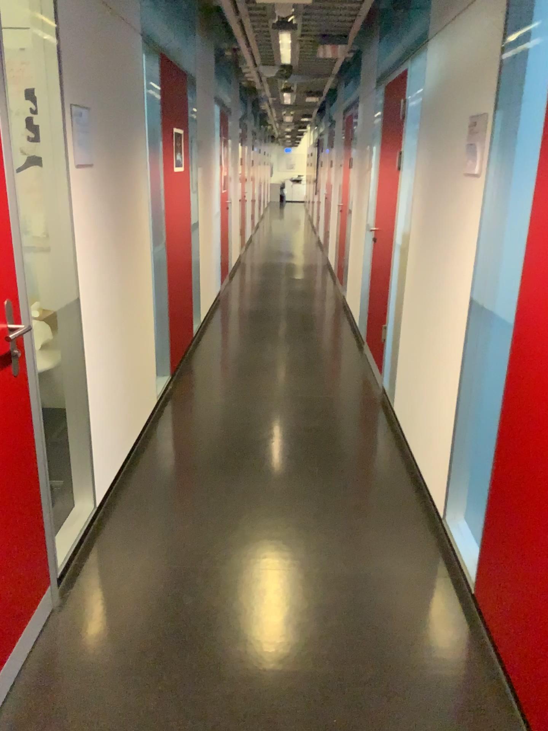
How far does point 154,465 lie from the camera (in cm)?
314

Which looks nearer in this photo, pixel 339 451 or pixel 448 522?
pixel 448 522

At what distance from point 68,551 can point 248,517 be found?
77 centimetres

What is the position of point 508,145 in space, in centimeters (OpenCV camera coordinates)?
(83, -75, 213)

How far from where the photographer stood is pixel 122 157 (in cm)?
280

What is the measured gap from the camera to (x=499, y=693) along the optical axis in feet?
5.92

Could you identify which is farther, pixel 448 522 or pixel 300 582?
pixel 448 522

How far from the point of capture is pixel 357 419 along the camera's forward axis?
3656 millimetres

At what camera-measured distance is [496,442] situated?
196 cm

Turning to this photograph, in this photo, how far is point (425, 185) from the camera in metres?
3.13

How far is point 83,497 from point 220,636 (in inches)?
38.0

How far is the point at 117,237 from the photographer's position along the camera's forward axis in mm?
2787

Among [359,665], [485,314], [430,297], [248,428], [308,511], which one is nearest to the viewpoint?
[359,665]

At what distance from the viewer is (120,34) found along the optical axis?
8.70 feet

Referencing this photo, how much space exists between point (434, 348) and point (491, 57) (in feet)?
4.15

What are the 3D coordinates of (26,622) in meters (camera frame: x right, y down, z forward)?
(-0.75, 0.80, 1.82)

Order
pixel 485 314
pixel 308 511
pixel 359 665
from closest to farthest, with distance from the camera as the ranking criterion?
pixel 359 665 < pixel 485 314 < pixel 308 511

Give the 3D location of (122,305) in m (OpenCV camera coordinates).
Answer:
(-0.73, -0.25, 2.93)

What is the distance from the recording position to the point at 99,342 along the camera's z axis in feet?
8.60

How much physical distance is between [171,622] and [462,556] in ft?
3.79

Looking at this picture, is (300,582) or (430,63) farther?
(430,63)

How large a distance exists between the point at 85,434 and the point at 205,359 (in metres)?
2.37

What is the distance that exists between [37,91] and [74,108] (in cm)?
41
